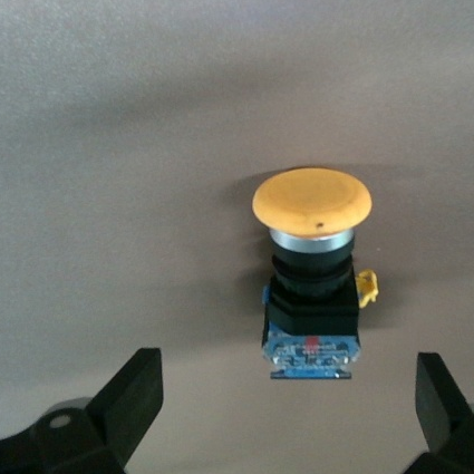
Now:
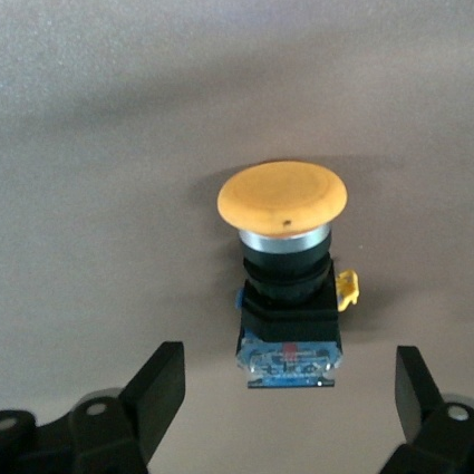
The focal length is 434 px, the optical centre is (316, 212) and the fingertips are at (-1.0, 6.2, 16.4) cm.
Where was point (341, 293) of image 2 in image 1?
[361, 291]
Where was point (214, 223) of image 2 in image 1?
[245, 223]
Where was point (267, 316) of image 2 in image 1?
[292, 311]
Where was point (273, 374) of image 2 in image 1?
[295, 365]
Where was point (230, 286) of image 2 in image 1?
[257, 281]
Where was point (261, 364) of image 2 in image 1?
[284, 355]
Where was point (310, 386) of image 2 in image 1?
[329, 378]
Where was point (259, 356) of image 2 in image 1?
[283, 348]
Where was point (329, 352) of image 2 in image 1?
[348, 346]
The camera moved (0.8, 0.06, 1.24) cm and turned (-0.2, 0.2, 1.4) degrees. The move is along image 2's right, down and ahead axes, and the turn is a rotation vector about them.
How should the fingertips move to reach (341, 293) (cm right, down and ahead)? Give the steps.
In image 1: (361, 291)
Lens distortion: small
With the camera's turn undone = (361, 291) rotated by (0.2, -0.2, -1.4) degrees = (361, 288)
Shift in x = 361 - 341 = 20 px
Pixels from centre = 361 - 316 = 45 px
Depth = (focal length × move right - pixels from centre × move ahead) / shift = (434 × 0.8 - 45 × 1.24) / 20 = (347.2 - 55.8) / 20 = 291.4 / 20 = 14.6 cm
Right of the camera = (x - centre x) × depth / focal length = (341 - 316) × 14.6 / 434 = 0.8 cm
Down from the camera = (y - centre y) × depth / focal length = (293 - 212) × 14.6 / 434 = 2.7 cm
From the fingertips = (right, down, depth) - fingertips = (0.8, 2.7, 14.6) - (-1.0, 6.2, 16.4) = (1.8, -3.5, -1.8) cm
Is that point where the fingertips would close? no
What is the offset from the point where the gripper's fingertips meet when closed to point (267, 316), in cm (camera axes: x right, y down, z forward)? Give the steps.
In image 1: (292, 311)
Lens distortion: small
With the camera's turn undone = (292, 311) rotated by (0.2, -0.2, -1.4) degrees = (293, 310)
Shift in x = 293 - 267 = 26 px
Pixels from centre = 293 - 316 = -23 px
Depth = (focal length × move right - pixels from centre × move ahead) / shift = (434 × 0.8 - (-23) × 1.24) / 26 = (347.2 - (-28.52)) / 26 = 375.72 / 26 = 14.5 cm
Right of the camera = (x - centre x) × depth / focal length = (267 - 316) × 14.5 / 434 = -1.6 cm
Down from the camera = (y - centre y) × depth / focal length = (316 - 212) × 14.5 / 434 = 3.5 cm
From the fingertips = (right, down, depth) - fingertips = (-1.6, 3.5, 14.5) - (-1.0, 6.2, 16.4) = (-0.6, -2.7, -1.9) cm
Is that point where the fingertips would close? no
